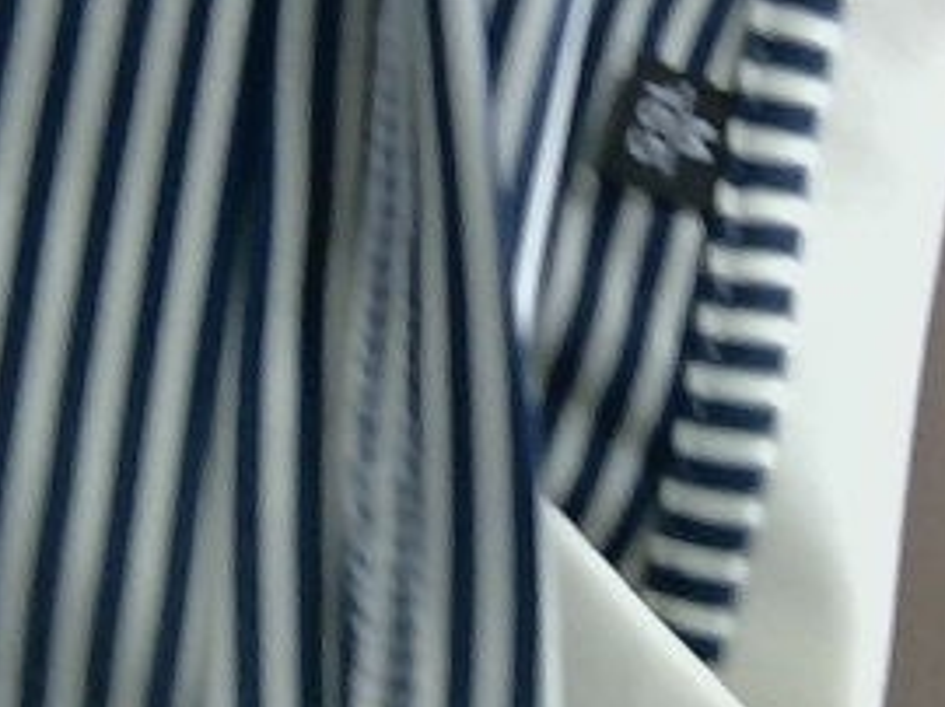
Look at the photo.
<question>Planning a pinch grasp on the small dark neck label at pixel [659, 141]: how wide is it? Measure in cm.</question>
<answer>1.3 centimetres.</answer>
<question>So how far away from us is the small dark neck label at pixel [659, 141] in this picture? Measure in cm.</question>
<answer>17.7 centimetres.</answer>
